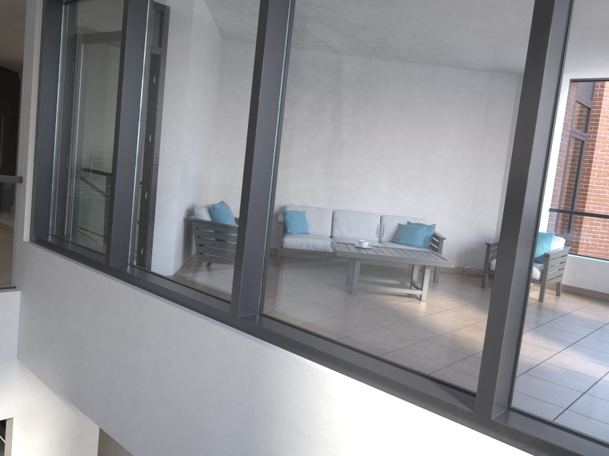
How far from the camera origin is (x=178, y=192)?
3027 millimetres

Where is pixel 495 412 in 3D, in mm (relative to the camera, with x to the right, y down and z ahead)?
(612, 593, 1688)

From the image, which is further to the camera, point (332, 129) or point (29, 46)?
point (29, 46)

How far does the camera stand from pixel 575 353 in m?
1.62

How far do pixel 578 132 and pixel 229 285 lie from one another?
1752mm

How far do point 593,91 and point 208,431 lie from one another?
2174 mm

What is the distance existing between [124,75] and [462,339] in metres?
2.50

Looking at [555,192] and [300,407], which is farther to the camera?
[300,407]

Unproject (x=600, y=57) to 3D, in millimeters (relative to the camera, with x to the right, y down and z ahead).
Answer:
(883, -507, 1571)

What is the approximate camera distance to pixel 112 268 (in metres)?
3.29

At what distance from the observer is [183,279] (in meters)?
2.99

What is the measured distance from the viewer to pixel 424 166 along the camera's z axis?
6.46 feet

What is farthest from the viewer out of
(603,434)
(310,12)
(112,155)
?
(112,155)

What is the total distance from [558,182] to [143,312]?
2.23 m

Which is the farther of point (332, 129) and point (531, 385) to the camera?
point (332, 129)

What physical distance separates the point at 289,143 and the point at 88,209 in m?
2.00

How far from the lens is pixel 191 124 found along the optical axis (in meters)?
2.94

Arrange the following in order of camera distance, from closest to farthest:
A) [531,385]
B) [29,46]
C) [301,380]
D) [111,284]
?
[531,385]
[301,380]
[111,284]
[29,46]

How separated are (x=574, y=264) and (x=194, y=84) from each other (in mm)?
2139

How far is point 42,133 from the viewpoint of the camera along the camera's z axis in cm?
406

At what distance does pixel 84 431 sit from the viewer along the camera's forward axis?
4.76m

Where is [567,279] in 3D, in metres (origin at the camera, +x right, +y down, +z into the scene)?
(0.82, 0.16, 1.63)

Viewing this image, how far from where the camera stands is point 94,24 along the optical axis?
3694 millimetres
